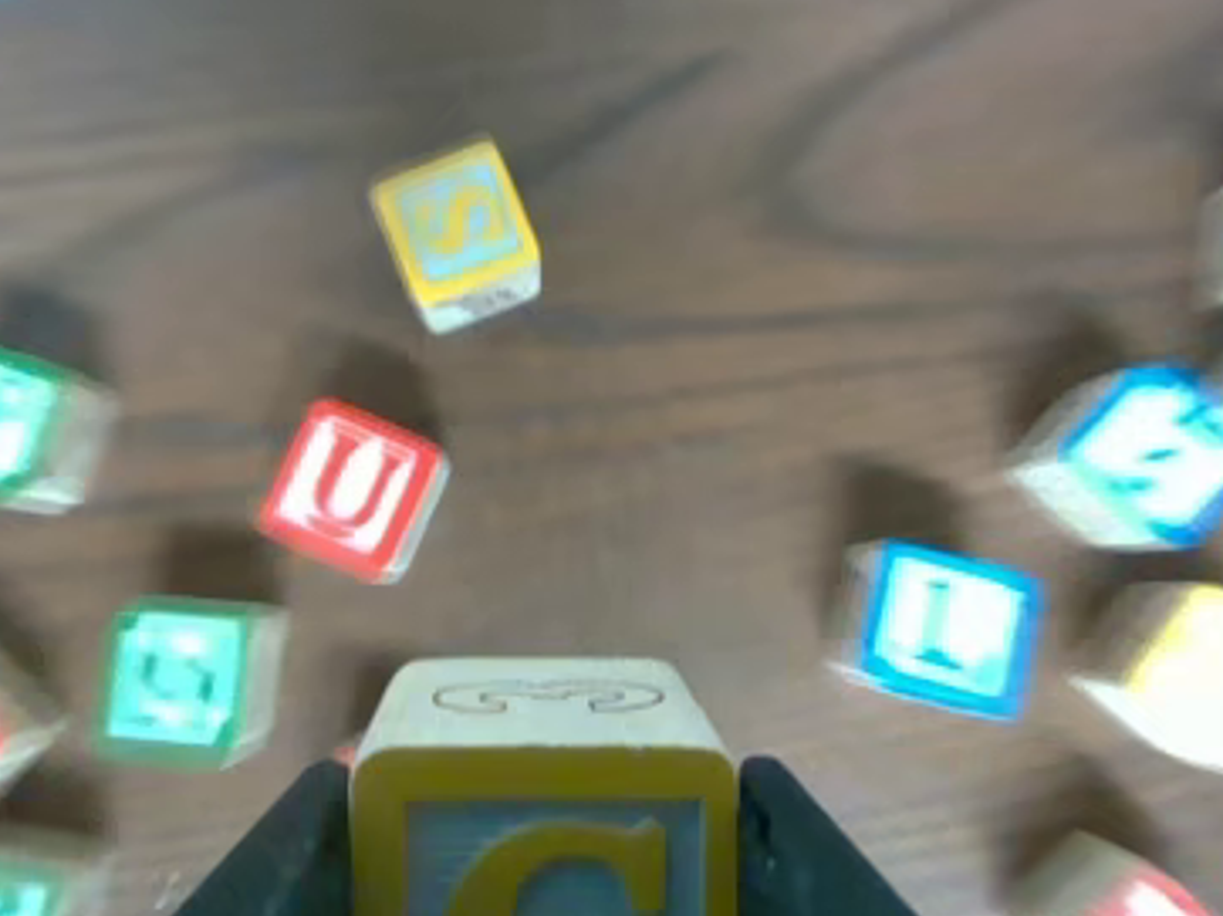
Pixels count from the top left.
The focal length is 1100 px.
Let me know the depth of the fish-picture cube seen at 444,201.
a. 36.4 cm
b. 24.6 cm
b. 24.6 cm
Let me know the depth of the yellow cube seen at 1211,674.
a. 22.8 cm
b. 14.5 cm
a. 22.8 cm
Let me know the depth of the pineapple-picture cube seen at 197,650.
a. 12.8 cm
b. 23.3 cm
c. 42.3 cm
b. 23.3 cm
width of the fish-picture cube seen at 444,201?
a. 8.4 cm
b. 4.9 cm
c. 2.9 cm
c. 2.9 cm
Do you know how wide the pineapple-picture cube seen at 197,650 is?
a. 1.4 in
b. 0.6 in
a. 1.4 in
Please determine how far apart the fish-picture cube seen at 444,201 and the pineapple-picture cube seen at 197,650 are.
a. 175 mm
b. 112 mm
b. 112 mm
